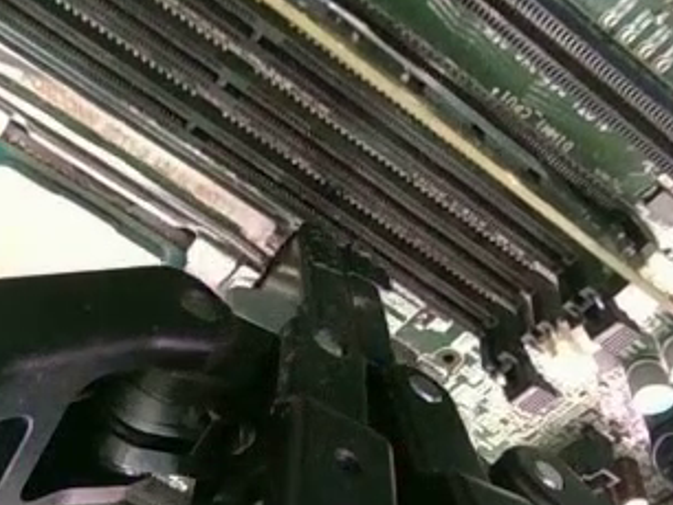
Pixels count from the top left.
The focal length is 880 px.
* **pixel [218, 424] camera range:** 10.9 cm
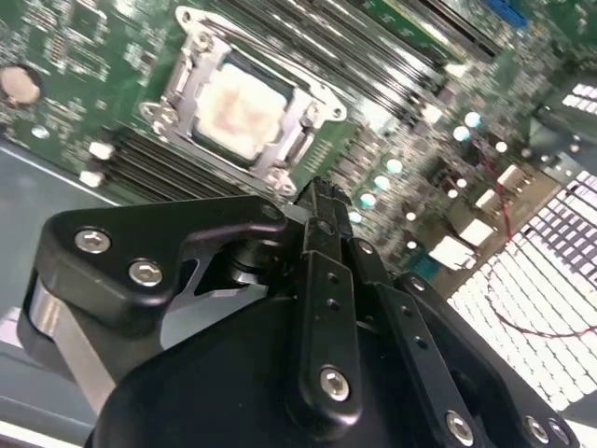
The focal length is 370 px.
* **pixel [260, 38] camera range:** 19.2 cm
